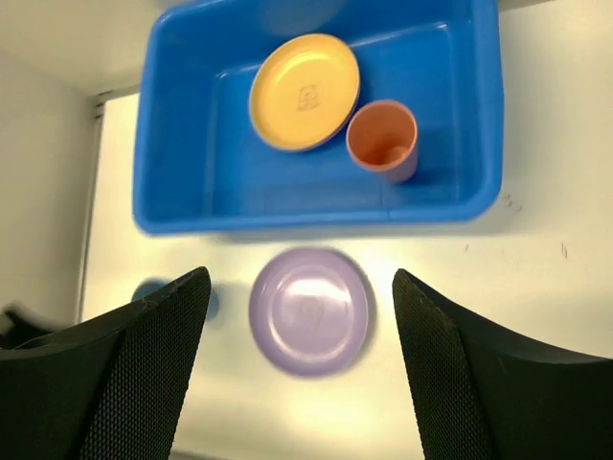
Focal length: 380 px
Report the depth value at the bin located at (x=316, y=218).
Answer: Close to 454 mm.
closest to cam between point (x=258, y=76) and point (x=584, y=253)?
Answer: That's point (x=584, y=253).
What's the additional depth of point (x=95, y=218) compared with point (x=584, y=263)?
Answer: 329 mm more distance.
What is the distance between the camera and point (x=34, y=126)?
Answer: About 764 mm from the camera.
